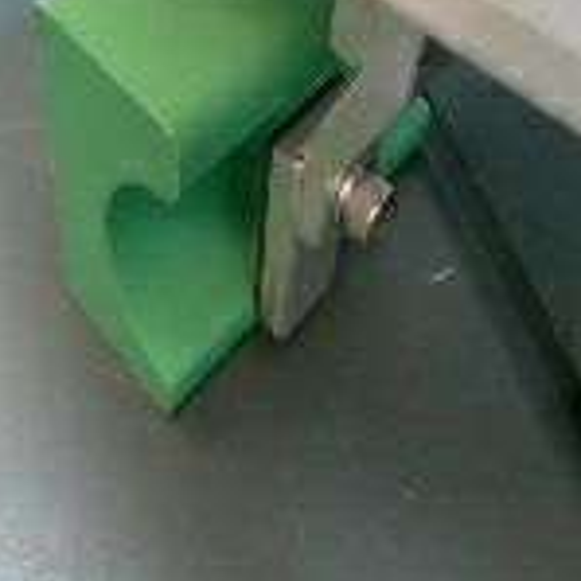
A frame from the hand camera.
Farther one, the spot at [450, 302] or the spot at [1, 555]?
A) the spot at [1, 555]
B) the spot at [450, 302]
B
Between the spot at [434, 391] and the spot at [72, 13], what's closest to the camera?
A) the spot at [72, 13]
B) the spot at [434, 391]
A
Which is closer to where the photo was taken from, the spot at [481, 161] or the spot at [196, 516]?
A) the spot at [196, 516]
B) the spot at [481, 161]
A
Range to the spot at [122, 146]?
A) 101mm
B) 174mm
A
how far apart the spot at [72, 13] and the spot at [450, 302]
A) 103mm
B) 147mm
A
